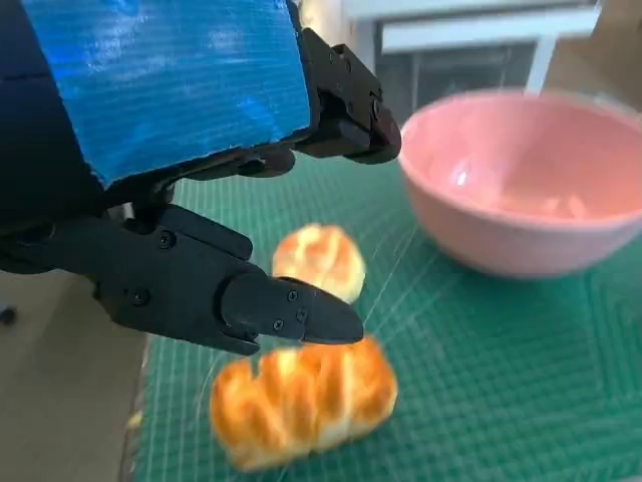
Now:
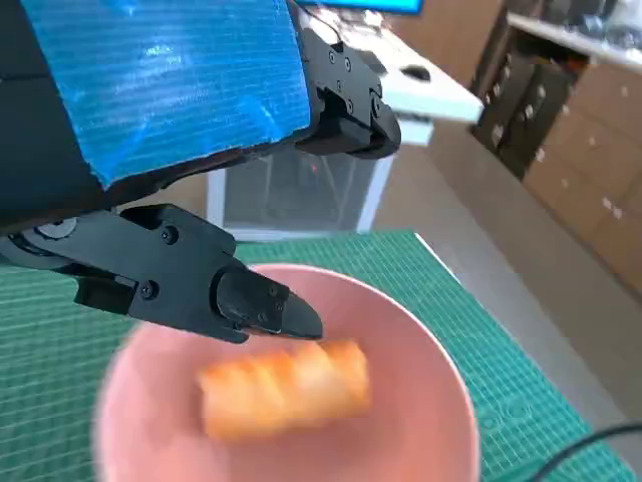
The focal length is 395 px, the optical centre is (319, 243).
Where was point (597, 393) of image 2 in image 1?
out of view
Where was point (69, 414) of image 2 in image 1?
[347, 215]
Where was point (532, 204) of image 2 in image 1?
out of view
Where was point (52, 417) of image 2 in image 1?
[338, 217]
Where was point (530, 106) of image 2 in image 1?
out of view
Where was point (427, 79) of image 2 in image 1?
out of view
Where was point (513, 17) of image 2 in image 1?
out of view
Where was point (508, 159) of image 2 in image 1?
out of view
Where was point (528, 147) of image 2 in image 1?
out of view
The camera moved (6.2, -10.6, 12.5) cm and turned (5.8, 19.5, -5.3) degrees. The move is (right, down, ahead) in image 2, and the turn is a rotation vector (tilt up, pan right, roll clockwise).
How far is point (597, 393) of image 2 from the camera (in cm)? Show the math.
Match in image 1: out of view, so can't triangulate
Estimated depth ~ 138.3 cm
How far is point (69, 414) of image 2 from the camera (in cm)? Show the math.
Match in image 1: (347, 215)
Lens distortion: small
With the camera's turn undone = (347, 215) rotated by (-5.8, -19.5, 5.3) degrees = (211, 251)
Parallax in y = 251 - 414 = -163 px
Pixels from centre = 251 - 243 = 8 px
Depth = (focal length * move down - pixels from centre * move ahead) / parallax = (395 * (-10.6) - 8 * 12.5) / (-163) = (-4187 - 100) / (-163) = -4287 / (-163) = 26.3 cm
